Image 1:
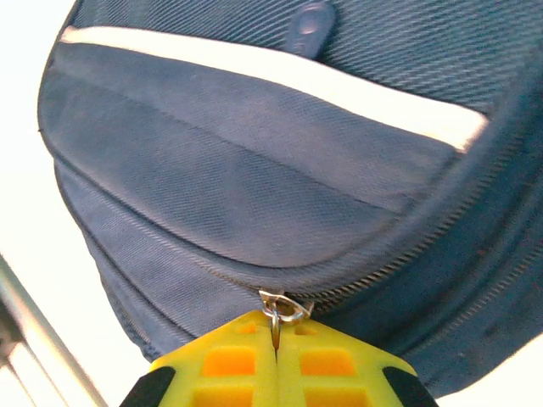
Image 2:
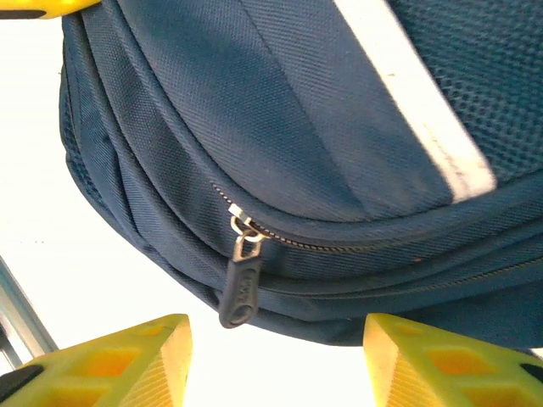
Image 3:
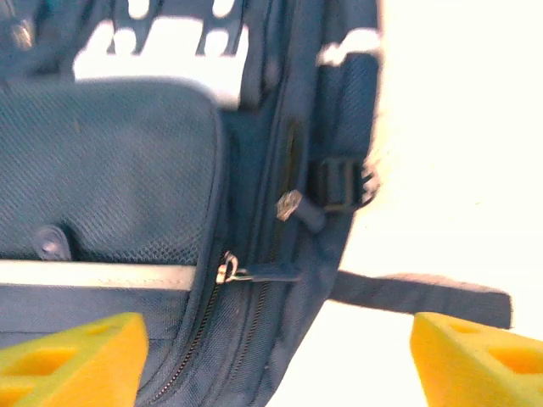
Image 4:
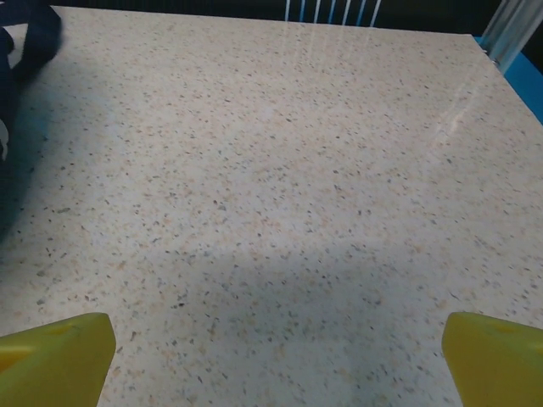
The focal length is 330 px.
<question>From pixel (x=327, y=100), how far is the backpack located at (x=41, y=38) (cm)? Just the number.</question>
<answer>27.4</answer>
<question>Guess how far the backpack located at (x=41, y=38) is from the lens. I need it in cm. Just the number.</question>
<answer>30.7</answer>
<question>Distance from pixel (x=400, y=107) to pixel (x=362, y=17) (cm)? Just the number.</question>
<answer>17.9</answer>
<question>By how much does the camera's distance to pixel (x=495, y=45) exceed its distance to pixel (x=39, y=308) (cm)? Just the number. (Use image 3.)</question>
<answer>13.4</answer>
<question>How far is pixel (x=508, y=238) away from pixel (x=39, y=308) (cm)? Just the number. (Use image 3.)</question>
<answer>29.2</answer>
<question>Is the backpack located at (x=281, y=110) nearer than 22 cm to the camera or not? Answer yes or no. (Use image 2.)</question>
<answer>Yes</answer>
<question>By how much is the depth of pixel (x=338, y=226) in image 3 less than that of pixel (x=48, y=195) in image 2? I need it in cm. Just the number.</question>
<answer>5.3</answer>
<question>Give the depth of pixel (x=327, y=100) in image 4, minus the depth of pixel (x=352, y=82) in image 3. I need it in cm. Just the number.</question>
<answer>8.9</answer>
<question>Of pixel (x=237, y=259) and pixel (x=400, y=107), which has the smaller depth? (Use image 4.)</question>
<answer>pixel (x=237, y=259)</answer>
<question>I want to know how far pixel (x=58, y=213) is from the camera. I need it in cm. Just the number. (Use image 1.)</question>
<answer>32.5</answer>
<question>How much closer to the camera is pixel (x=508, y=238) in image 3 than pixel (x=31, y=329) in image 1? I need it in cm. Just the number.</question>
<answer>7.8</answer>
